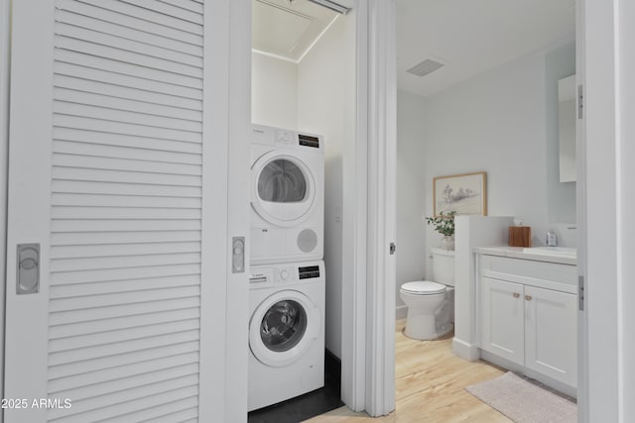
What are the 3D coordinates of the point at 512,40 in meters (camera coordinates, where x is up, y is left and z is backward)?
(1.41, -1.60, -2.55)

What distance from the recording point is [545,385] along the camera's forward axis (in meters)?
2.04

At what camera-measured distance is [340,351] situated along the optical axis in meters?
2.10

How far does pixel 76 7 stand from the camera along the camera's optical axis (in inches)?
42.7

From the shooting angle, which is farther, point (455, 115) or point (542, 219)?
point (455, 115)

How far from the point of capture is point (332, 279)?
2.19 metres

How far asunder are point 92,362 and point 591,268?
143 cm

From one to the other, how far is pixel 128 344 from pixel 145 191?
0.57 metres

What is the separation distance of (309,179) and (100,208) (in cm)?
116

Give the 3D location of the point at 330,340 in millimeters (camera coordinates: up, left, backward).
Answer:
(-921, -96, -2217)

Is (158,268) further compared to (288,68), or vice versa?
(288,68)

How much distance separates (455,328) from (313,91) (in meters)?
2.27

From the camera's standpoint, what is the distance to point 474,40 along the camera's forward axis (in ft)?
8.40

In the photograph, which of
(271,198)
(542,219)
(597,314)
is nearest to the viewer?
(597,314)

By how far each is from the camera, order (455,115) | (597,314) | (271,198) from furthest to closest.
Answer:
1. (455,115)
2. (271,198)
3. (597,314)

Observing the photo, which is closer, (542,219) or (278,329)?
(278,329)

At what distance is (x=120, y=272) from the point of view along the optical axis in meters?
1.14

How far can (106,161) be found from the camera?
1128 millimetres

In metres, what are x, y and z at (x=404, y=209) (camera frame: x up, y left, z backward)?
(0.02, -0.98, -3.50)

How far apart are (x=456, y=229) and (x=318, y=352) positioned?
148cm

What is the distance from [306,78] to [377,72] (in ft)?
3.49

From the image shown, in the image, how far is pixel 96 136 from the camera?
111cm

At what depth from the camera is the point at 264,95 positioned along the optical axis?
108 inches
